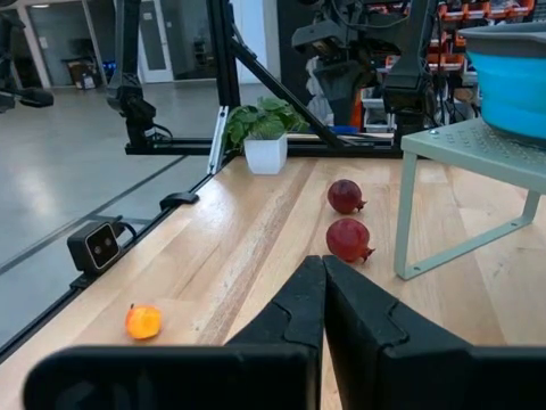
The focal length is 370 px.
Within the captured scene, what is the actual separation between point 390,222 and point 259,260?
7.37 inches

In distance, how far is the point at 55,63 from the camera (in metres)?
5.00

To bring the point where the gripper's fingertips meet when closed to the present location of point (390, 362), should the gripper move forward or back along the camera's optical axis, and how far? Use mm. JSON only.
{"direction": "back", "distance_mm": 55}

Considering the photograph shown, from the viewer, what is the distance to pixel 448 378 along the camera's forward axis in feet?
0.12

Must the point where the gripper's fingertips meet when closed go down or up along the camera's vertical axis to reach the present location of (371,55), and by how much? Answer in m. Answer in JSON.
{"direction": "up", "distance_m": 0.217}

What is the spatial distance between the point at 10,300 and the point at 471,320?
198.9 centimetres

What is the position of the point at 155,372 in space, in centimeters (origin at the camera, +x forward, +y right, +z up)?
(3.5, -1.1, -1.6)

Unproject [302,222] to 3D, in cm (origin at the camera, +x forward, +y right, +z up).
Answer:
(50.8, 4.0, -2.4)

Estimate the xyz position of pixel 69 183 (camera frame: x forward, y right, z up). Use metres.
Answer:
(3.021, -1.650, 0.171)

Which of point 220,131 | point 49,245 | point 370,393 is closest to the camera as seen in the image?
point 370,393

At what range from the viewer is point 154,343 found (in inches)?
12.77

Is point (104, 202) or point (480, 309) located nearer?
point (480, 309)

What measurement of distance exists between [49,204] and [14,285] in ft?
3.38

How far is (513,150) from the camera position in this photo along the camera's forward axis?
10.51 inches

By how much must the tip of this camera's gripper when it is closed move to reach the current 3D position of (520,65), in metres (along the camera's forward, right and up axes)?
(0.122, 0.146, 0.110)

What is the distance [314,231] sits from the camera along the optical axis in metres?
0.48

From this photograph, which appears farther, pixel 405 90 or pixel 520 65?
pixel 405 90

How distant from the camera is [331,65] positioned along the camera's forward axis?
46.5 cm

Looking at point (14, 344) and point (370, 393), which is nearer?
point (370, 393)

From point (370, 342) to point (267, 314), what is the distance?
0.02 m

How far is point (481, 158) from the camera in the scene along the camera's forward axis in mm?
258

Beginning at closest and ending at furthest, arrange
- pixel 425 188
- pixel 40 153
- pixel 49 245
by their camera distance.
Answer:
pixel 425 188 < pixel 49 245 < pixel 40 153

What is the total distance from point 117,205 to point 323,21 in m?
2.46

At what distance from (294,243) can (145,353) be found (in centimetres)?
42.8

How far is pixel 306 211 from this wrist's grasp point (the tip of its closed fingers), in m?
0.43

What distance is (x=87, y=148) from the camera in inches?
154.17

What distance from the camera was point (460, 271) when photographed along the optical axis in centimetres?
38.1
